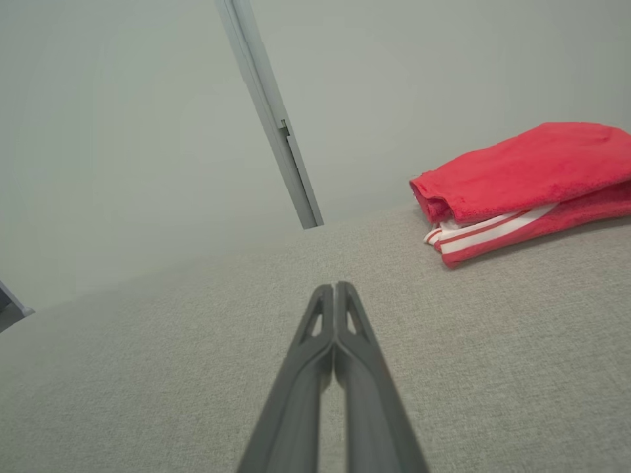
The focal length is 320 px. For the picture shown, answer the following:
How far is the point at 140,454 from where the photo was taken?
0.698 ft

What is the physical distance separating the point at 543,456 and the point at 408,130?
2.108ft

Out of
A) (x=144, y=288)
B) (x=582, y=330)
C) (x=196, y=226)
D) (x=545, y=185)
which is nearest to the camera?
(x=582, y=330)

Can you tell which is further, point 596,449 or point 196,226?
point 196,226

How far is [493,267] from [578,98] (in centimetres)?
57.8

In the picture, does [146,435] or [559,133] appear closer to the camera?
[146,435]

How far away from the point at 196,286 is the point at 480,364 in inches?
13.34

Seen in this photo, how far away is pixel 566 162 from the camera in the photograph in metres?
0.277

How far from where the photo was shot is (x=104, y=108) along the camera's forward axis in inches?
29.62

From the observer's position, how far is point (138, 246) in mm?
896

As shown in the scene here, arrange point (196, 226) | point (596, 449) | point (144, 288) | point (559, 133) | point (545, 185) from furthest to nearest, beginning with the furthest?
point (196, 226) → point (144, 288) → point (559, 133) → point (545, 185) → point (596, 449)

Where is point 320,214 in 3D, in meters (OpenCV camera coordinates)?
(0.011, -0.053, 0.803)

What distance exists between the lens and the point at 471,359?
0.194m

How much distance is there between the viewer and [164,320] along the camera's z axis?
1.175 ft

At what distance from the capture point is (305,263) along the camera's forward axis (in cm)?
37.6

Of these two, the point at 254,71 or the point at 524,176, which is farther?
the point at 254,71

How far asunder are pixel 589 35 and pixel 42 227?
132.1cm

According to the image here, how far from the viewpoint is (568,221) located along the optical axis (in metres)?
0.265

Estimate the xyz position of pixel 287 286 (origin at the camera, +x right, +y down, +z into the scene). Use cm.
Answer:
(-3.0, 5.3, 34.0)

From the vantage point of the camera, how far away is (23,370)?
371 millimetres

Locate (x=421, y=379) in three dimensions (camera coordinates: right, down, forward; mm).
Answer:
(66, 89, 193)

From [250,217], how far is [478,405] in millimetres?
725

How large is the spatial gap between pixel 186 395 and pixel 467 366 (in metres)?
0.206
